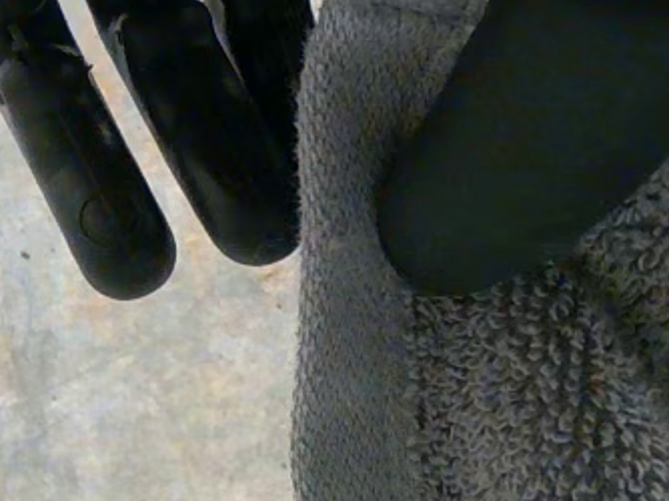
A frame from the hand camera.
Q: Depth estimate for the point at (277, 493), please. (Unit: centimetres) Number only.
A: 66.3
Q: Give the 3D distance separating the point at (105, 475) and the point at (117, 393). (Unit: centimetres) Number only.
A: 7.0
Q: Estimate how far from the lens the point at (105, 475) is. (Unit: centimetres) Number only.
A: 66.0
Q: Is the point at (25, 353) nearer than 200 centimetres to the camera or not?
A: yes
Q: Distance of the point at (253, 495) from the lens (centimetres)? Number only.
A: 66.3
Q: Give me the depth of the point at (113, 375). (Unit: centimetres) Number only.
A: 66.6
